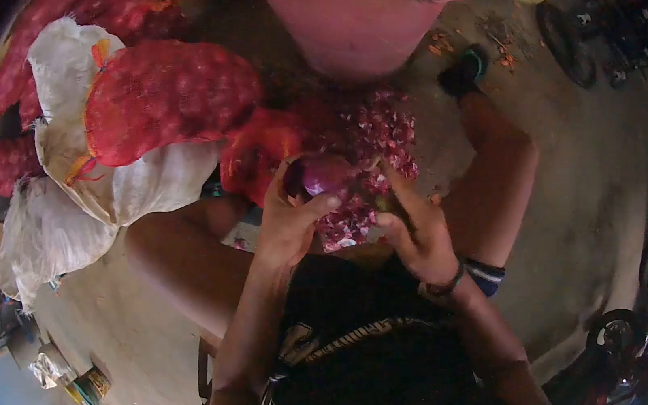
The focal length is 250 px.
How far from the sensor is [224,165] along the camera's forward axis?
619 mm

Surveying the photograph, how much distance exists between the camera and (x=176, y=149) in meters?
0.58

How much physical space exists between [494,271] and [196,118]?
64.0cm

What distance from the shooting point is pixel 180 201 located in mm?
695

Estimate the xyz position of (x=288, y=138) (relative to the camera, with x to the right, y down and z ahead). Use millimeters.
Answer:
(-76, -138, 524)

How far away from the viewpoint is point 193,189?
72.3 centimetres

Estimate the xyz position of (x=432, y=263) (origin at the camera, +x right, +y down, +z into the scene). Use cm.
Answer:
(11.5, 6.3, 24.3)

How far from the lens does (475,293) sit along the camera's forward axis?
268mm

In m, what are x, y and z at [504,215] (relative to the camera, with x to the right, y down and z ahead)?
(0.361, 0.018, 0.407)

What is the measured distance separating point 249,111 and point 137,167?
31.0 centimetres

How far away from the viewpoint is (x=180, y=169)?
2.056ft

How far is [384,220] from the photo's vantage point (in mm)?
247

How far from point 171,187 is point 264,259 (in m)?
0.52

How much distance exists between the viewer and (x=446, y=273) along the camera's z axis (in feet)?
0.81

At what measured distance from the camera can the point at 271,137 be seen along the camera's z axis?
0.50m
